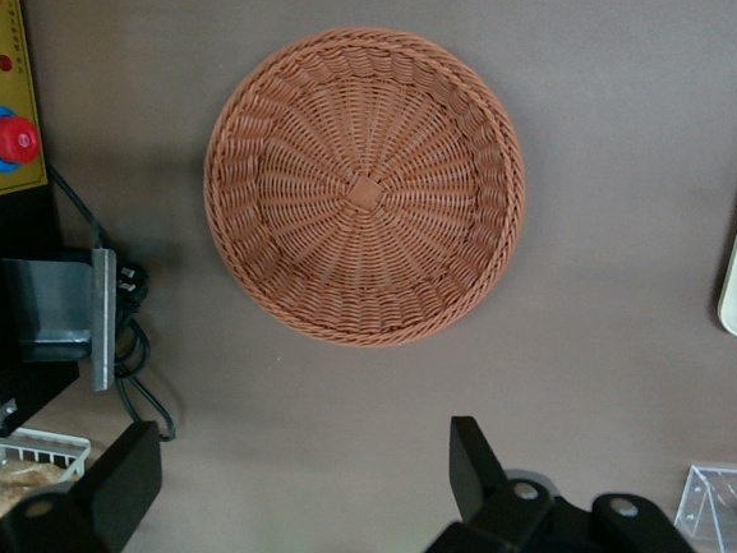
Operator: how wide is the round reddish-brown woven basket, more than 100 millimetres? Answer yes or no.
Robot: Yes.
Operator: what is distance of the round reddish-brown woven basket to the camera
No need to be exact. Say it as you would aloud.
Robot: Four hundred eighty-four millimetres.
